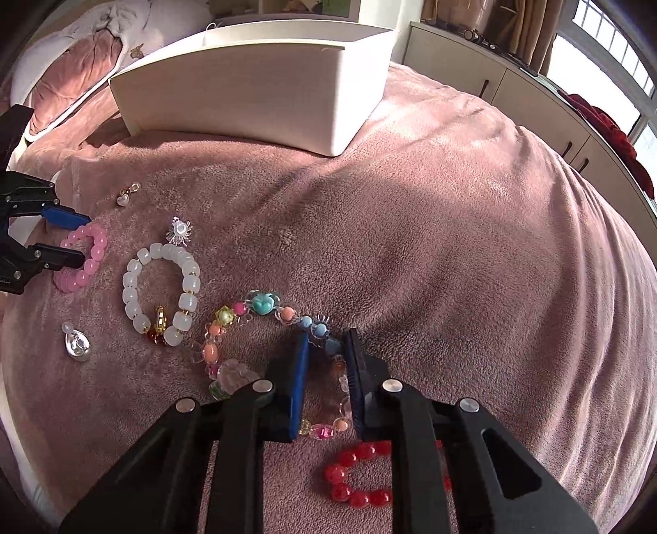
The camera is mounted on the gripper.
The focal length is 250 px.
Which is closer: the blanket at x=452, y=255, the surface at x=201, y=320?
the surface at x=201, y=320
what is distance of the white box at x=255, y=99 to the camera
6.1 inches
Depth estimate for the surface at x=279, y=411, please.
2.7 inches
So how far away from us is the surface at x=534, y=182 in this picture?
7.5 inches
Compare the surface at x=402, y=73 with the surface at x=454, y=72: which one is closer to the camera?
the surface at x=402, y=73
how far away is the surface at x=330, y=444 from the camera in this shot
3.8 inches
